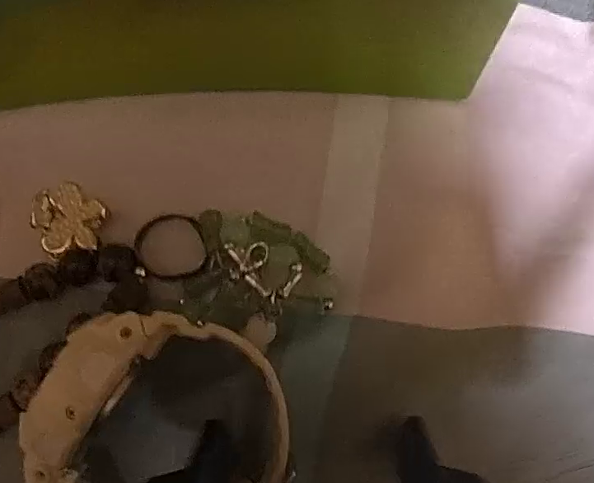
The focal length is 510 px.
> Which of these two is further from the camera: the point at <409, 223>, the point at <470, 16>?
The point at <409, 223>.
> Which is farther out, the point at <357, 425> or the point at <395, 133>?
The point at <395, 133>.
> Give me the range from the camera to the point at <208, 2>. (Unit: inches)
4.5 in.
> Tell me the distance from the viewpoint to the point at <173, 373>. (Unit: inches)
5.0 in.
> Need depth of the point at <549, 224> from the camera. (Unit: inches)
5.6 in.
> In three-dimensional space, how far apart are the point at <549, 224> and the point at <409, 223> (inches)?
1.8 in.
